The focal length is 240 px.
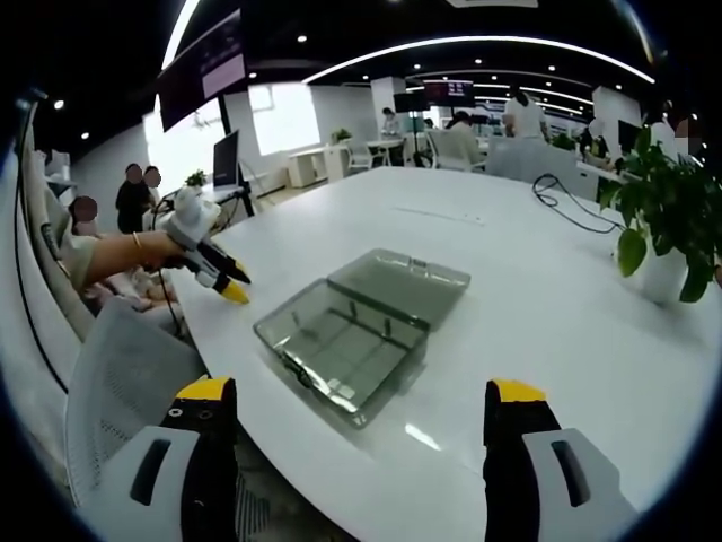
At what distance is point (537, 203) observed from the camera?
58.9 centimetres

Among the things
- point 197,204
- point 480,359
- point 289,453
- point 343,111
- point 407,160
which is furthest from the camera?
point 343,111

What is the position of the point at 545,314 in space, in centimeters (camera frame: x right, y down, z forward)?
(25.0, 5.2, 25.1)

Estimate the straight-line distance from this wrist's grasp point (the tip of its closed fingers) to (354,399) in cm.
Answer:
10.5

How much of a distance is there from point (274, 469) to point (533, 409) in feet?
0.707

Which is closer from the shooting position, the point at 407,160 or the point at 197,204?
the point at 197,204

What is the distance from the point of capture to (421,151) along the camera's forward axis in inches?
141.37

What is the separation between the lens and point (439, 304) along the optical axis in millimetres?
270

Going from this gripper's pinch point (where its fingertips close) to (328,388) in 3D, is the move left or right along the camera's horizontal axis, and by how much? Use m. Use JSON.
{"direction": "left", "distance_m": 0.038}

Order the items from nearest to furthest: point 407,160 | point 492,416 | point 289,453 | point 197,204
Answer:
1. point 492,416
2. point 289,453
3. point 197,204
4. point 407,160

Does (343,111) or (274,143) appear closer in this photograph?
(274,143)

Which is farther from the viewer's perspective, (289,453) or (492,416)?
(289,453)

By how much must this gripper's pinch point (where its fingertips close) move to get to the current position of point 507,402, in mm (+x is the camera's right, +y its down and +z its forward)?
(59, -7, -46)

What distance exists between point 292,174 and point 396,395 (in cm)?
500.1

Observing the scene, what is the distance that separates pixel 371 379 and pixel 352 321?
0.092 m

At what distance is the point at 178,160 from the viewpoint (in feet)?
9.874

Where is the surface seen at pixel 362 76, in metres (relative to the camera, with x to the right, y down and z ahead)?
(0.022, -4.904, 4.331)

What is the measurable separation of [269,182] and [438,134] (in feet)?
12.665

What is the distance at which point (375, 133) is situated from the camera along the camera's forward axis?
5735 millimetres

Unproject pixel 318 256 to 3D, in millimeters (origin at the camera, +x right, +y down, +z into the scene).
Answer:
(-85, -38, 464)

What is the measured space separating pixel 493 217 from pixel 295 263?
48.3 cm

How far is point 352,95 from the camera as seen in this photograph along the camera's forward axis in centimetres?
492.0

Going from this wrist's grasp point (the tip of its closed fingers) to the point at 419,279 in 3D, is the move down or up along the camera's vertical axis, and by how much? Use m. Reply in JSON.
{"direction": "up", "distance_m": 0.057}

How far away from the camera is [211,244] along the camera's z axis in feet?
1.158

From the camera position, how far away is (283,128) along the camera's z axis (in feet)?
14.056

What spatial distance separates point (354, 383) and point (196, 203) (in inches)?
12.30

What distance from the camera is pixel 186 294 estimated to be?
0.425 meters
